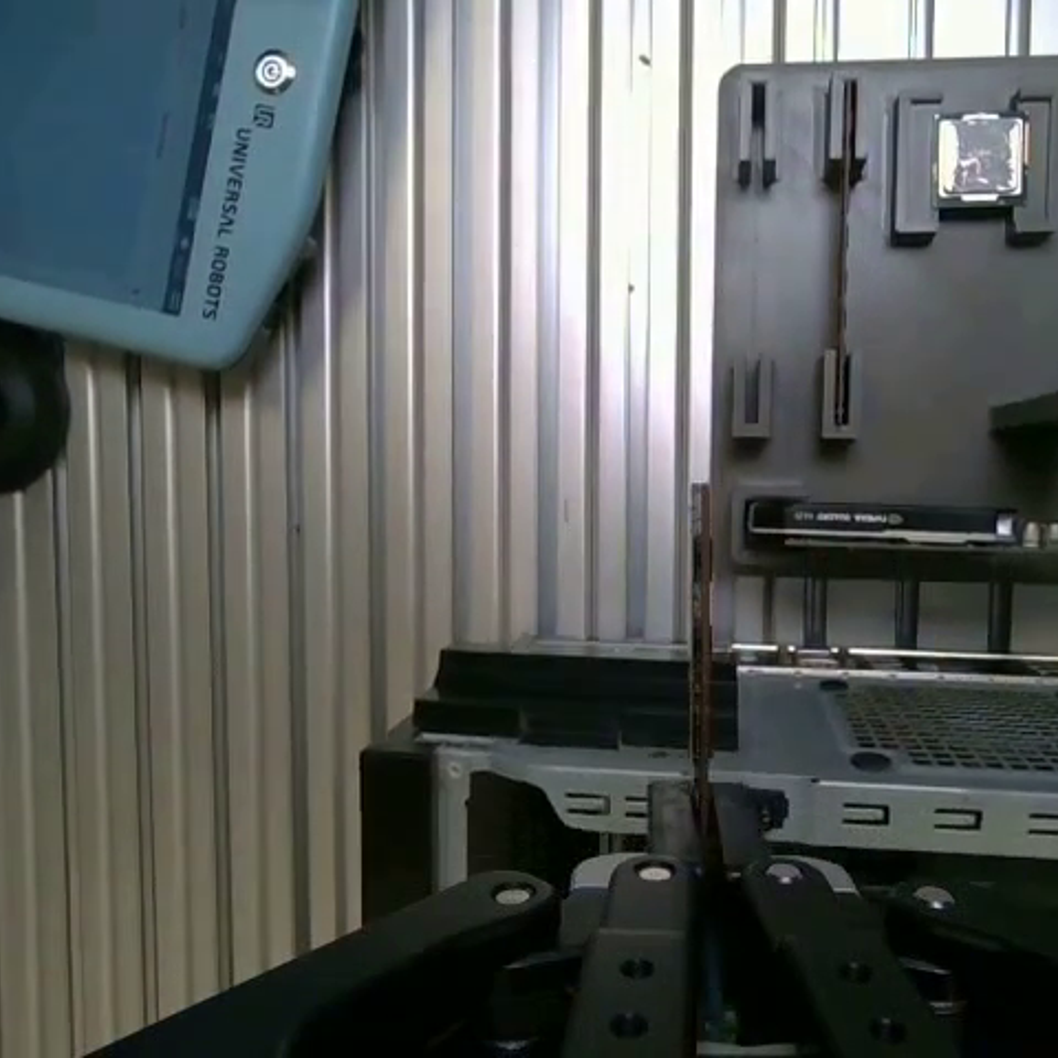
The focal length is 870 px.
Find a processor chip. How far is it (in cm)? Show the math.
Position in the image: (979, 148)
Endpoints: (980, 113), (980, 206)
Apparent size = 206 - 113 = 93 px
Physical size ≈ 3.6 cm
Depth = focal length * physical size / apparent size = 870 * 3.6 / 93 = 33.7 cm
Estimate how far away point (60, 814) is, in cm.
42.5
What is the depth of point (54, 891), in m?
0.429
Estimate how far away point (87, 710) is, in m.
0.419
